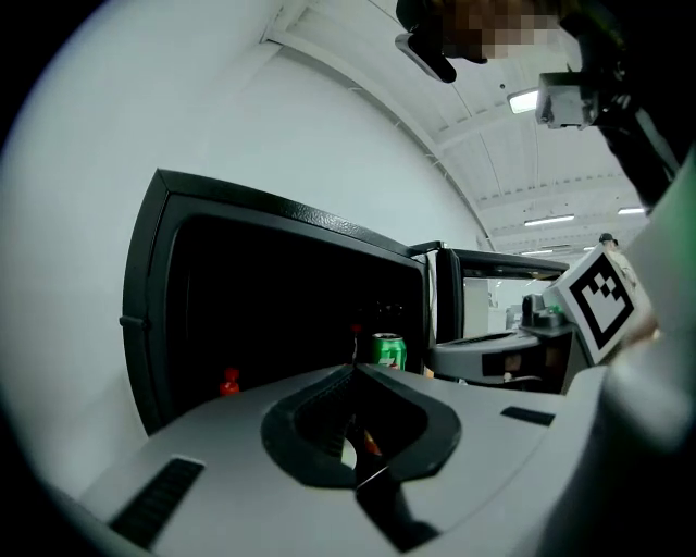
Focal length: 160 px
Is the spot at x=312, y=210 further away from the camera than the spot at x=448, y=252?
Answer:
No.
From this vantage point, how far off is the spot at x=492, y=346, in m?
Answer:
Approx. 0.102 meters.
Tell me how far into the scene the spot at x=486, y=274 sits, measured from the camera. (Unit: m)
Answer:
Approx. 0.265 meters.
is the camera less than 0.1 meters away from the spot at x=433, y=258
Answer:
No.
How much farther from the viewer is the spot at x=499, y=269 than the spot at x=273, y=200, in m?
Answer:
Approx. 0.131 meters.
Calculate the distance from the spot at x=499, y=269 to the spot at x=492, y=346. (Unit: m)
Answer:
Approx. 0.252 meters.
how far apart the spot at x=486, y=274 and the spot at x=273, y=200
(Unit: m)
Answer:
Approx. 0.364 meters.
